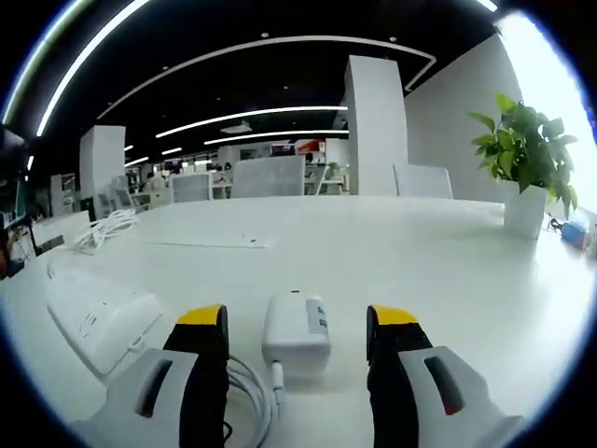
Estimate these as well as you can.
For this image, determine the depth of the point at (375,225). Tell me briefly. It's about 15.5 inches away.
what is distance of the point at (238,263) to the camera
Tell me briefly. Maybe 9.7 inches.
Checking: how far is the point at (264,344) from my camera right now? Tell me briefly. Approximately 3.3 inches.
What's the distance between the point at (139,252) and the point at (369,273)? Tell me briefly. The distance is about 14.5 inches.
